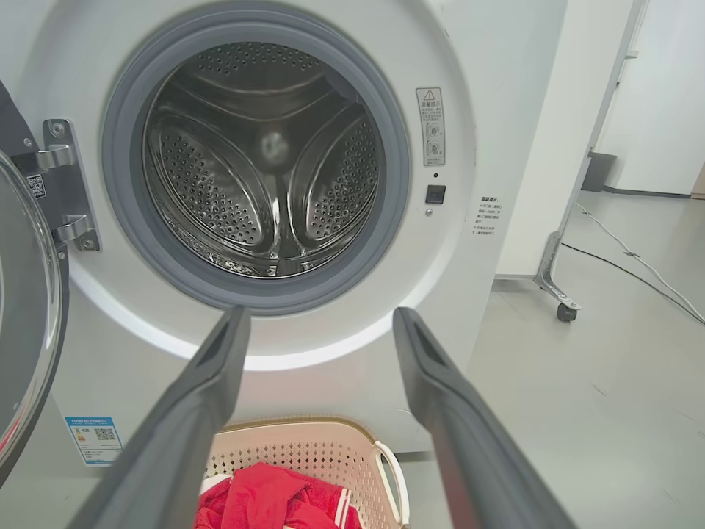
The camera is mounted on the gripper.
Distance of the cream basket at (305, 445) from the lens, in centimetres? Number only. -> 50.7
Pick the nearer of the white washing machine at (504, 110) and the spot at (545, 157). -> white washing machine at (504, 110)
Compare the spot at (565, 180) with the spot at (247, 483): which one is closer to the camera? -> spot at (247, 483)
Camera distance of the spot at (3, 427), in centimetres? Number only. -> 22.7
